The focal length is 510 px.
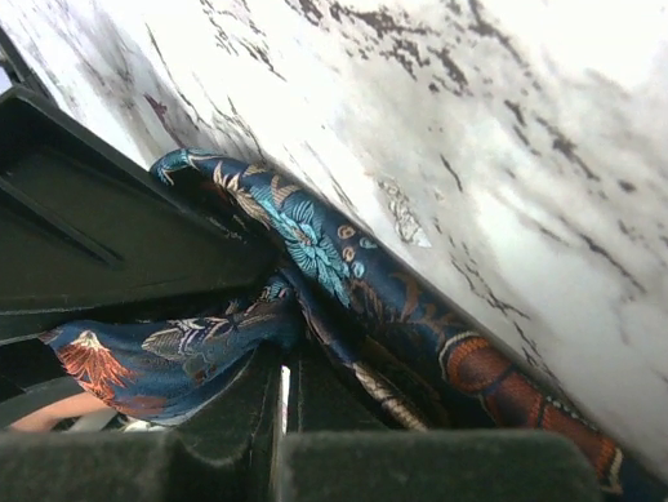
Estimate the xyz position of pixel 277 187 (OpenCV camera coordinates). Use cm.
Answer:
(-1.2, -1.3, 10.5)

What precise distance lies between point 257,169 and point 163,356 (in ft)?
0.154

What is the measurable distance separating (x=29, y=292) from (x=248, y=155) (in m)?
0.061

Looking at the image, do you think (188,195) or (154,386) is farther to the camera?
(188,195)

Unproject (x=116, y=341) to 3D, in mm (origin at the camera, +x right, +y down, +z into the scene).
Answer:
(-49, 20, 111)

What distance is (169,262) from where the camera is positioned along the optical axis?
0.125 metres

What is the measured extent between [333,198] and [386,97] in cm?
3.0

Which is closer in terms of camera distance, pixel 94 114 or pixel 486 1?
pixel 486 1

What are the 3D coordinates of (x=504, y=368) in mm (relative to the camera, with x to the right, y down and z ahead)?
(25, 17, 74)

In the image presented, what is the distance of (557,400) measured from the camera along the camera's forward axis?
7.0cm

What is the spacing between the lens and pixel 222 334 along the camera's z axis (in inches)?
4.62

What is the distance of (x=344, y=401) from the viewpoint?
90 millimetres

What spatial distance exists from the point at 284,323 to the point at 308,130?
0.053 m

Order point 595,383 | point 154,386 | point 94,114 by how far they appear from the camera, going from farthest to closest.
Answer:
point 94,114 > point 154,386 > point 595,383

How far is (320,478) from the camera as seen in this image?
3.1 centimetres

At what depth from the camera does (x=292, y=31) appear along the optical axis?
7.6 cm

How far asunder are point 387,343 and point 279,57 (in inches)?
2.09

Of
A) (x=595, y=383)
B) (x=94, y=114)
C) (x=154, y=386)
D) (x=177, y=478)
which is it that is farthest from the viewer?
(x=94, y=114)

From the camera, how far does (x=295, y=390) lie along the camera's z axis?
0.098 meters

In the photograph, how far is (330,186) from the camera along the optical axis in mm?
92

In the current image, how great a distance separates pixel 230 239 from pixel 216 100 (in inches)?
1.39

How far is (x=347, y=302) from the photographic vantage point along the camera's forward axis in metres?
0.099

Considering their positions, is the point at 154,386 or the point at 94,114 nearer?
the point at 154,386
